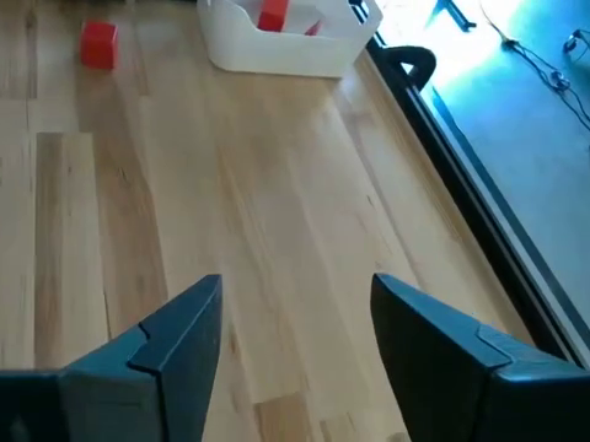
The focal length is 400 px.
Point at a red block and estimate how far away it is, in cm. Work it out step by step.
Position in the image: (98, 36)
Edges: (82, 43), (117, 46)
Span in the image = sqrt((117 - 82)^2 + (46 - 43)^2) = 35 px
Real span: about 3.3 cm
Distance = focal length * real span / span in the image = 400 * 3.3 / 35 = 37.7 cm
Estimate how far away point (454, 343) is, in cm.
6.8
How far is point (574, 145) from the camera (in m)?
2.39
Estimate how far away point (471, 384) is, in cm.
6.3
